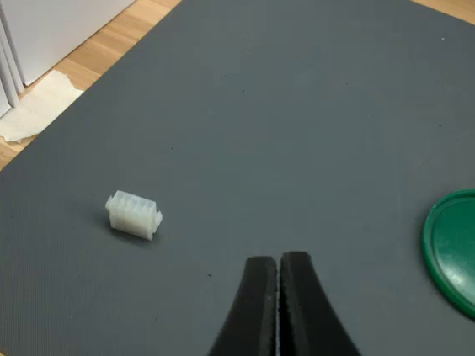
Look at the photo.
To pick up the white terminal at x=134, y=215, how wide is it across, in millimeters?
About 30 mm across.
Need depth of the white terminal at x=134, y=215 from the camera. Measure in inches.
The white terminal at x=134, y=215 sits about 10.8 in away.
